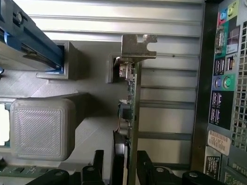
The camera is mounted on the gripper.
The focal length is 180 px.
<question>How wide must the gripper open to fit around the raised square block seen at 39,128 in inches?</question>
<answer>1</answer>
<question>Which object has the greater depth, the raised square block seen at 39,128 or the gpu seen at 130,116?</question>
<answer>gpu</answer>
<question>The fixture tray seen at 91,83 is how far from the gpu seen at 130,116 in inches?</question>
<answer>3</answer>
